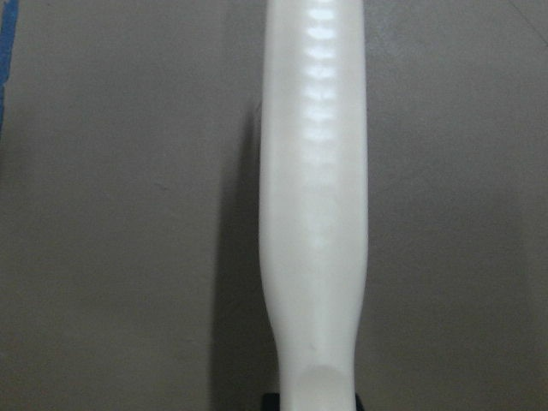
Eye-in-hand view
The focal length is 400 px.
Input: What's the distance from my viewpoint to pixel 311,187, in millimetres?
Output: The depth is 127 mm.
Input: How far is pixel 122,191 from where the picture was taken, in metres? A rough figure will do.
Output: Somewhere near 0.25 m.
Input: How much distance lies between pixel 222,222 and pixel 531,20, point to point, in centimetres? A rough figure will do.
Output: Looks like 24 cm.
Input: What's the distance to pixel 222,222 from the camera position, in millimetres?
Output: I'd say 243 mm.
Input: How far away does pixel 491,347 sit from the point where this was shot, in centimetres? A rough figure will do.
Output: Somewhere near 24 cm.
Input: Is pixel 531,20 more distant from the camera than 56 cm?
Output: Nope
